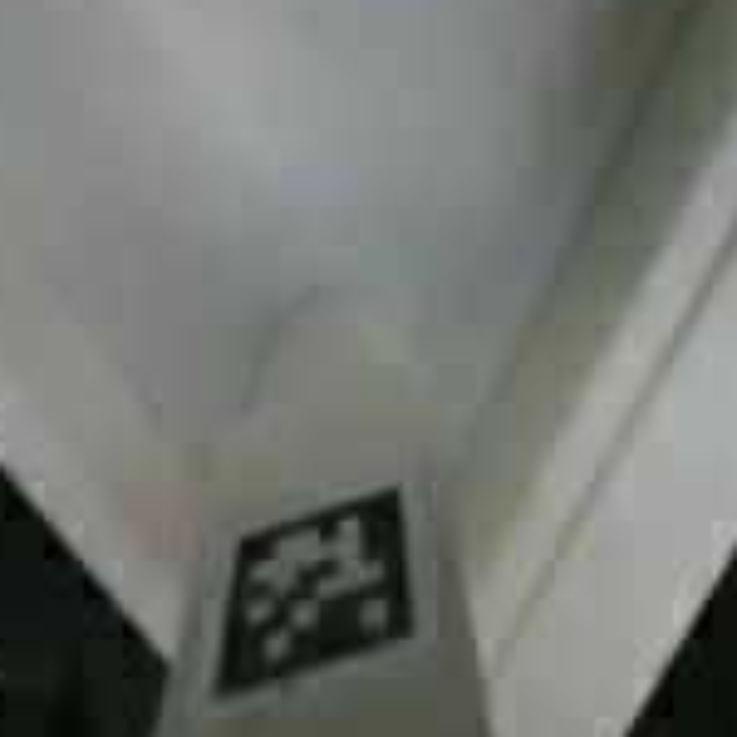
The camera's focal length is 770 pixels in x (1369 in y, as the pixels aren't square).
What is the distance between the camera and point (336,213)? Depth: 13.4 centimetres.
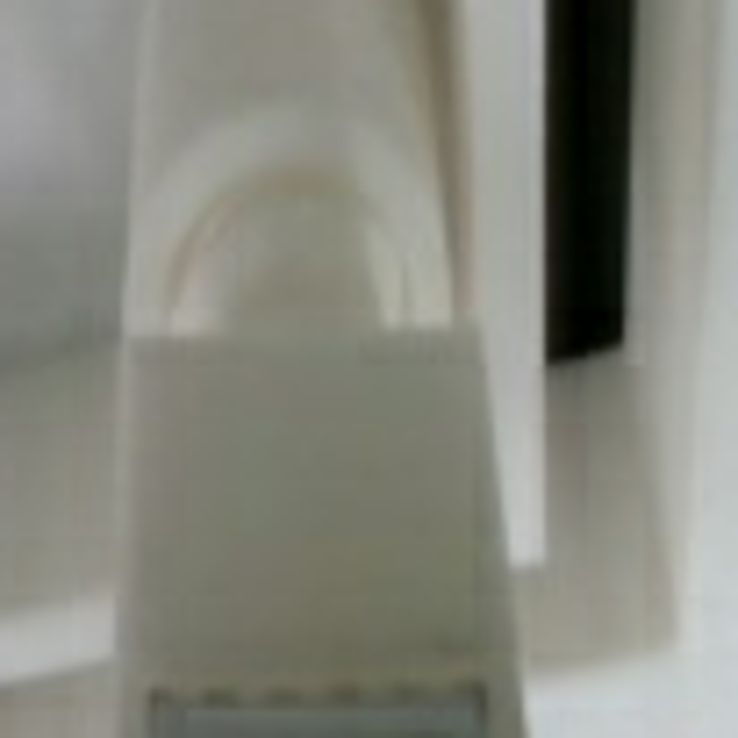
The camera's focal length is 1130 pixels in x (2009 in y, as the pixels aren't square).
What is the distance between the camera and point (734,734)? Depth: 14.9 centimetres.
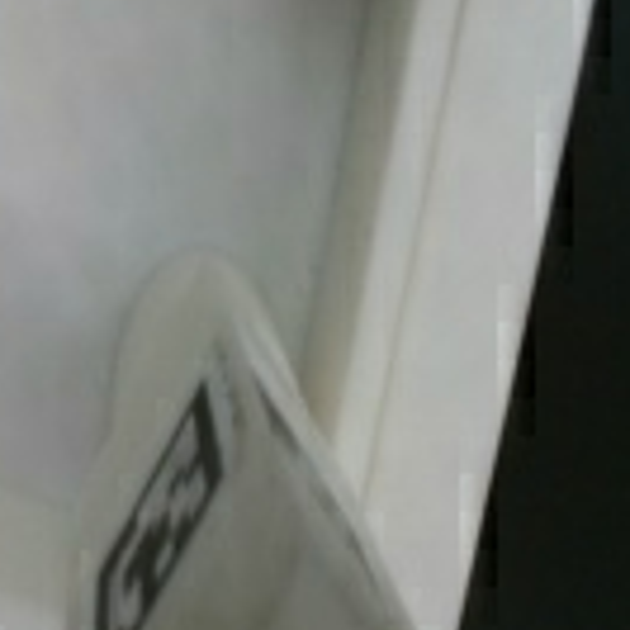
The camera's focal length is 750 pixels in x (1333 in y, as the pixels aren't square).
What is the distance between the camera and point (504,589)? Depth: 17.1 centimetres.
